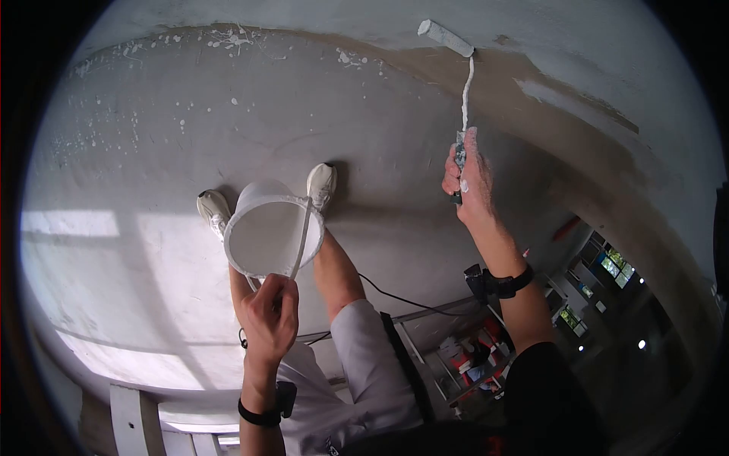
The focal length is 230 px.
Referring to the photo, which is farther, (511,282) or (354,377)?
(354,377)

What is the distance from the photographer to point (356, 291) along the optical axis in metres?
0.584

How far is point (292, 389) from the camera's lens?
0.308 m

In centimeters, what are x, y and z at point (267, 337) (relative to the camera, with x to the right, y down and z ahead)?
(-13.4, 11.8, 24.6)

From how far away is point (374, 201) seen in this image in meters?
1.047

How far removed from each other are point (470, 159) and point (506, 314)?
26.0 centimetres

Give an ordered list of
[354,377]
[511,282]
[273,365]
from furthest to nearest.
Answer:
[354,377] > [511,282] > [273,365]

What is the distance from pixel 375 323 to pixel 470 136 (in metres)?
0.418

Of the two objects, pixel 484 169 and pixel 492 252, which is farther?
pixel 492 252

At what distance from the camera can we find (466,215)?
1.059 feet

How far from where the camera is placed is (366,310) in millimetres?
515

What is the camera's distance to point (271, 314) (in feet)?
0.830

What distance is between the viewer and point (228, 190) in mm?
705

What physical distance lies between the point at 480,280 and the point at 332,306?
350mm

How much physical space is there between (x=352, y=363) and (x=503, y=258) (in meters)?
0.364

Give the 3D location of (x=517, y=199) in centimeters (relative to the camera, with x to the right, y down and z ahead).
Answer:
(122.3, -36.8, 175.8)

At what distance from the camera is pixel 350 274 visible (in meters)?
0.623

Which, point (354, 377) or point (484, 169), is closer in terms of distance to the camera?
point (484, 169)

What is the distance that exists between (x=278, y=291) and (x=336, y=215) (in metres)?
0.733

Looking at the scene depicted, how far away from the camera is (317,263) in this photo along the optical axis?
2.158 ft

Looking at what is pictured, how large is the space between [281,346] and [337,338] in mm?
249

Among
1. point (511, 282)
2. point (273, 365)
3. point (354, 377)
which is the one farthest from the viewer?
point (354, 377)

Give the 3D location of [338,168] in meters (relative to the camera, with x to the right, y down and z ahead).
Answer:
(-0.147, -0.275, 0.854)
